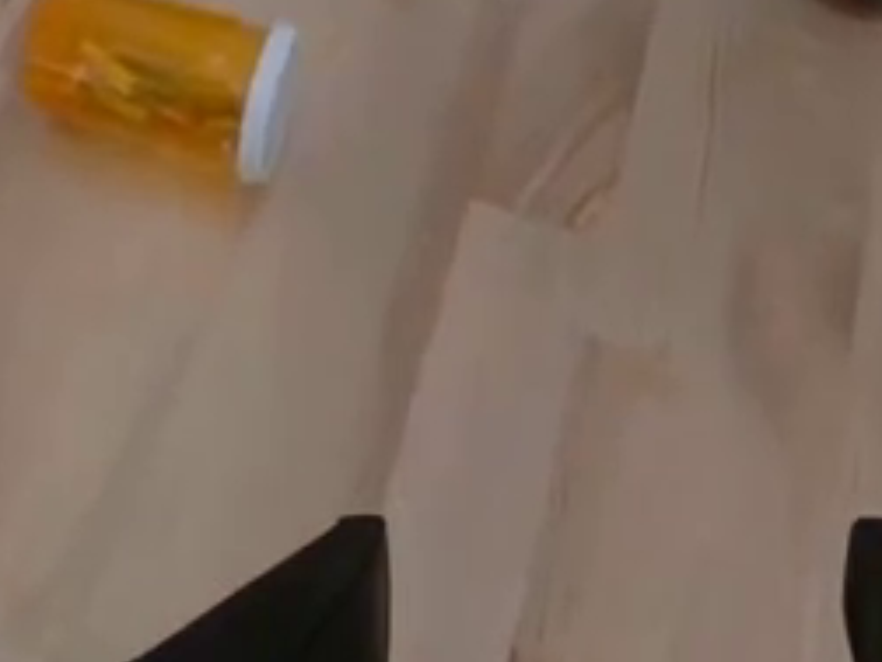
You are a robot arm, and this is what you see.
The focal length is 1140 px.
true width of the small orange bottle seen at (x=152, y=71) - 3.9 cm
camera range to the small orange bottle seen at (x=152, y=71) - 30.3 cm
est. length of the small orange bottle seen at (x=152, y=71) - 7.2 cm
